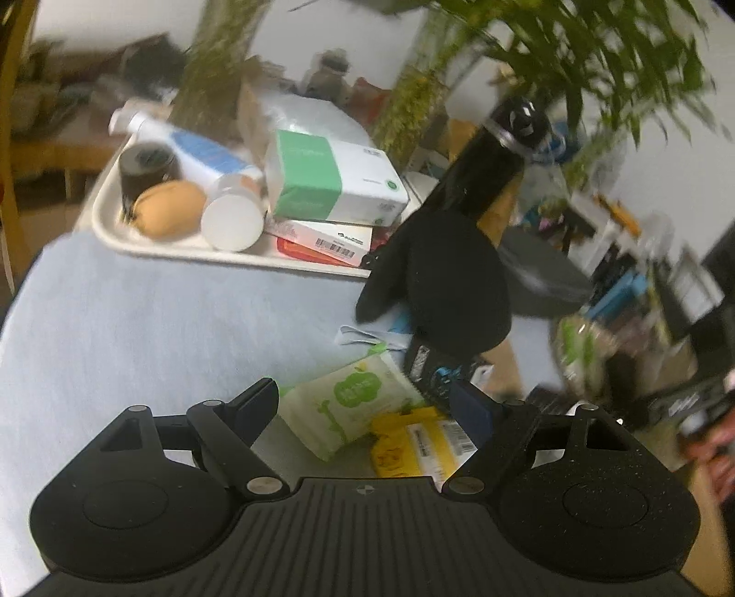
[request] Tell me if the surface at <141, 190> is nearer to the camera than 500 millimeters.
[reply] Yes
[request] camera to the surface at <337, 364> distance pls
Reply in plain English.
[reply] About 273 millimeters.
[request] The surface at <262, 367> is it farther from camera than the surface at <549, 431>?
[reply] Yes
